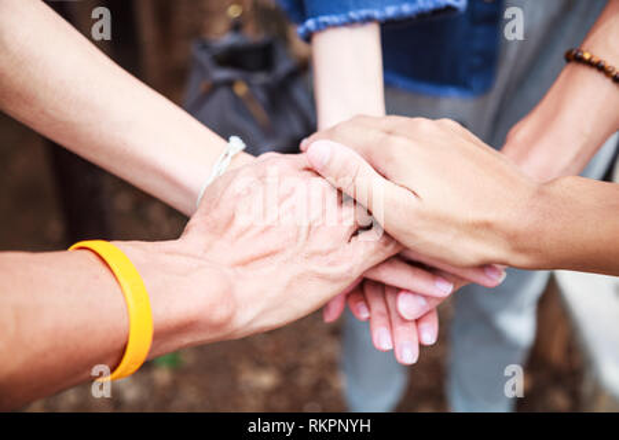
distance from camera to the yellow silicone wristband:
39.4 cm
lens-to-spot at pixel column 307, row 213 distance:
50.2 cm
line length the spot at pixel column 112, row 73 to the yellow silicone wristband at column 132, row 305:
17.9 cm
the spot at pixel column 307, row 213 → the spot at pixel column 263, row 256 length:
3.9 cm
the spot at pixel column 229, row 250 camera distance:
47.9 cm
